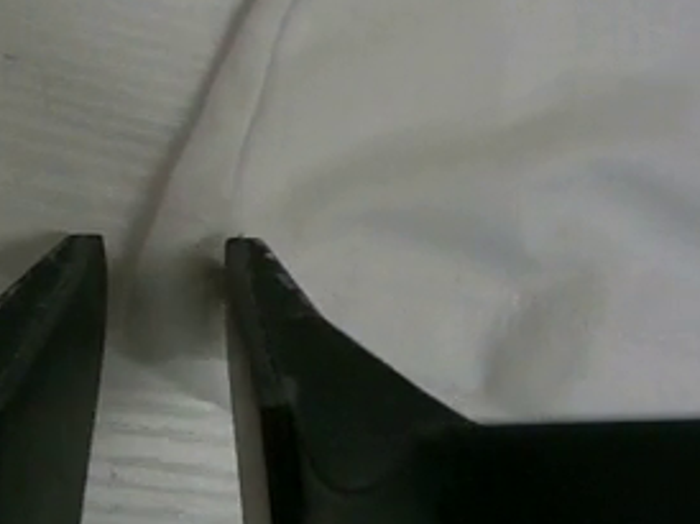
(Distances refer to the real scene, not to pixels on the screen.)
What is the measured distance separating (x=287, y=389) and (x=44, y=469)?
3.1 cm

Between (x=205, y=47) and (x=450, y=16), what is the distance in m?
0.043

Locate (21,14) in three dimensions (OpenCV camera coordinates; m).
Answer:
(-0.048, -0.036, 0.138)

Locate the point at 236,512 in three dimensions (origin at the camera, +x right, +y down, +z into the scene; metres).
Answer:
(-0.020, 0.043, 0.175)

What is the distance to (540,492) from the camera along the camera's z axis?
35 mm

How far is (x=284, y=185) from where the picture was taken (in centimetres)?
16.3

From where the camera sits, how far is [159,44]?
0.148 meters

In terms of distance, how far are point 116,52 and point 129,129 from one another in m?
0.012

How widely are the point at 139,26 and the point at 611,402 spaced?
0.116 metres

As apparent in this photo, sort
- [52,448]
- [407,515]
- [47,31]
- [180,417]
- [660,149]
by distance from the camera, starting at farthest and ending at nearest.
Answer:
[660,149] > [180,417] > [47,31] > [52,448] > [407,515]

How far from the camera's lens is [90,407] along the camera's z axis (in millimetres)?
140

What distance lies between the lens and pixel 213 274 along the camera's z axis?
0.162 m

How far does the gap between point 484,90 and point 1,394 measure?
0.112 m

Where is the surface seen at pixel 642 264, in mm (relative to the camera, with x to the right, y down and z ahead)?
(54, 0, 199)

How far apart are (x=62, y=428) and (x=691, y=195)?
0.435 ft

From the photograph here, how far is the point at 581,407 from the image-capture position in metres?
0.200

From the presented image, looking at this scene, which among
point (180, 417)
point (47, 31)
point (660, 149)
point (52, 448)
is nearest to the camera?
point (52, 448)

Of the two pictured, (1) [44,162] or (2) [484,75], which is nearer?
(1) [44,162]

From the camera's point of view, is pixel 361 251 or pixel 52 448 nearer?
pixel 52 448

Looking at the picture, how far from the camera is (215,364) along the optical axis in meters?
0.166

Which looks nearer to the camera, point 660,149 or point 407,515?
point 407,515

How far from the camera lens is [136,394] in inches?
6.34

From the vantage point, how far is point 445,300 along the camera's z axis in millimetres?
182
